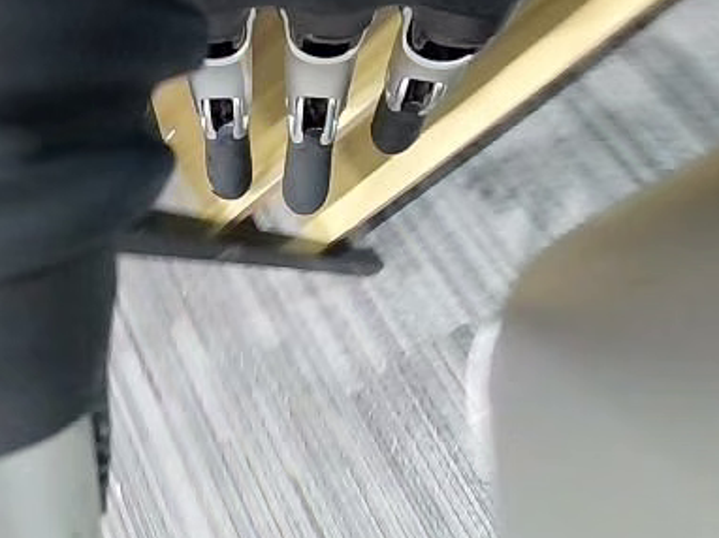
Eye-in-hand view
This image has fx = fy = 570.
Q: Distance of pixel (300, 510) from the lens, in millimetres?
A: About 683 millimetres.
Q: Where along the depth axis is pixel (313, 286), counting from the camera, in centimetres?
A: 67 centimetres or so.
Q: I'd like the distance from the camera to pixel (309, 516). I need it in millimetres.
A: Pixel (309, 516) sits about 677 millimetres away.
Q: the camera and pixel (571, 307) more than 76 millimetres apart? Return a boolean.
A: true
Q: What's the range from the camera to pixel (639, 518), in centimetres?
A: Close to 10 centimetres.
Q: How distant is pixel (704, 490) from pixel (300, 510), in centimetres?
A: About 65 centimetres apart.
